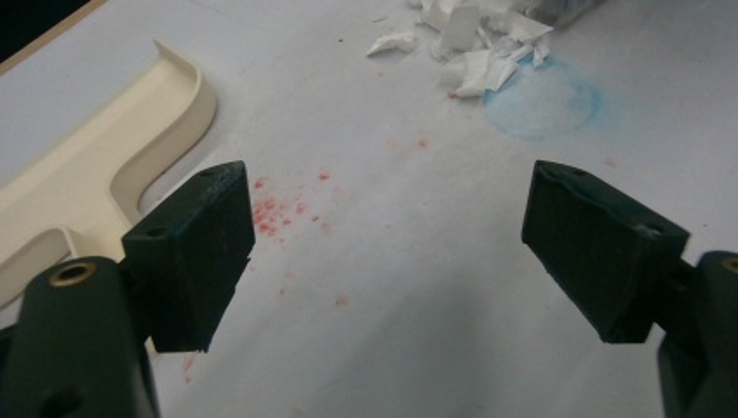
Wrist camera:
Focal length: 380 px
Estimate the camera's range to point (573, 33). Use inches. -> 6.8 inches
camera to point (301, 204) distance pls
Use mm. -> 164 millimeters
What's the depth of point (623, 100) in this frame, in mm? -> 149 millimeters
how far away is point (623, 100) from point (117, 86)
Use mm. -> 301 millimeters
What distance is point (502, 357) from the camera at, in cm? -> 11.4 centimeters
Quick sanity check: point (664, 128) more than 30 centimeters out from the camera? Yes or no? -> no
